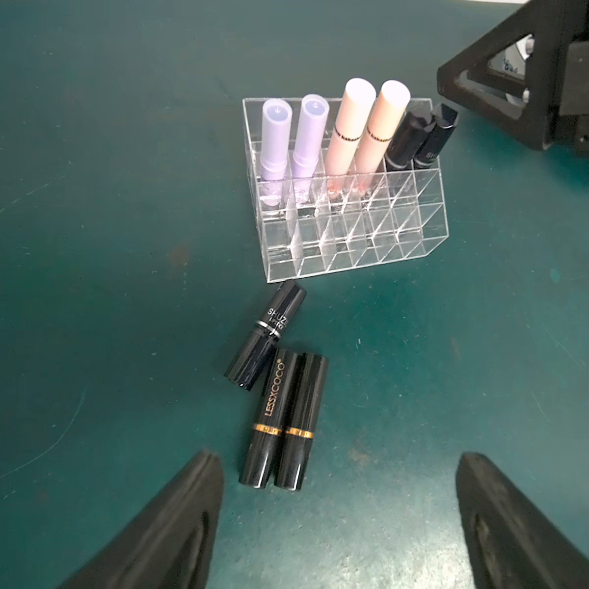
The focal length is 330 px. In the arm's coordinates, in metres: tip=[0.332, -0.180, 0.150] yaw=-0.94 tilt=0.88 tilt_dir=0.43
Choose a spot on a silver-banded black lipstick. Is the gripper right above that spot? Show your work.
Silver-banded black lipstick: at (265, 332)
Where the gripper would land: (293, 448)
Gap right in the picture ≈ -0.023 m
Gap up in the picture ≈ 0.067 m
Picture right, in the arm's axes = (cos(yaw), sin(yaw)) = (cos(-0.94), sin(-0.94)) = (0.590, -0.808)
Picture up, in the arm's axes = (-sin(yaw), cos(yaw)) = (0.808, 0.590)
Move = gap right · picture right + gap up · picture up = -0.023 · (0.590, -0.808) + 0.067 · (0.808, 0.590) = (0.041, 0.058) m
Goal = tip + move = (0.332, -0.180) + (0.041, 0.058) = (0.373, -0.122) m
Length of the move = √(0.041² + 0.058²) = 0.071 m
Lined up (within 0.02 m)? 0.071 ≥ 0.02, so no
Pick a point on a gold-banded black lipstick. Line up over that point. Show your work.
Gold-banded black lipstick: at (270, 408)
Where the gripper would land: (293, 448)
Gap right in the picture ≈ -0.015 m
Gap up in the picture ≈ 0.021 m
Picture right, in the arm's axes = (cos(yaw), sin(yaw)) = (cos(-0.94), sin(-0.94)) = (0.590, -0.808)
Picture up, in the arm's axes = (-sin(yaw), cos(yaw)) = (0.808, 0.590)
Move = gap right · picture right + gap up · picture up = -0.015 · (0.590, -0.808) + 0.021 · (0.808, 0.590) = (0.008, 0.025) m
Goal = tip + move = (0.332, -0.180) + (0.008, 0.025) = (0.340, -0.155) m
Length of the move = √(0.008² + 0.025²) = 0.026 m
Lined up to begin with (within 0.02 m)? 0.026 ≥ 0.02, so no
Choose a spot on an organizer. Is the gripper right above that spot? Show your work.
Organizer: at (359, 261)
Where the gripper would land: (293, 448)
Gap right in the picture ≈ 0.048 m
Gap up in the picture ≈ 0.131 m
Picture right, in the arm's axes = (cos(yaw), sin(yaw)) = (cos(-0.94), sin(-0.94)) = (0.590, -0.808)
Picture up, in the arm's axes = (-sin(yaw), cos(yaw)) = (0.808, 0.590)
Move = gap right · picture right + gap up · picture up = 0.048 · (0.590, -0.808) + 0.131 · (0.808, 0.590) = (0.134, 0.039) m
Goal = tip + move = (0.332, -0.180) + (0.134, 0.039) = (0.466, -0.141) m
Length of the move = √(0.134² + 0.039²) = 0.140 m
Lined up (within 0.02 m)? 0.140 ≥ 0.02, so no
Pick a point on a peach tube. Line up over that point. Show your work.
Peach tube: at (346, 131)
Where the gripper would land: (293, 448)
Gap right in the picture ≈ 0.012 m
Gap up in the picture ≈ 0.157 m
Picture right, in the arm's axes = (cos(yaw), sin(yaw)) = (cos(-0.94), sin(-0.94)) = (0.590, -0.808)
Picture up, in the arm's axes = (-sin(yaw), cos(yaw)) = (0.808, 0.590)
Move = gap right · picture right + gap up · picture up = 0.012 · (0.590, -0.808) + 0.157 · (0.808, 0.590) = (0.134, 0.083) m
Goal = tip + move = (0.332, -0.180) + (0.134, 0.083) = (0.466, -0.097) m
Length of the move = √(0.134² + 0.083²) = 0.158 m
Lined up to begin with (within 0.02 m)? 0.158 ≥ 0.02, so no
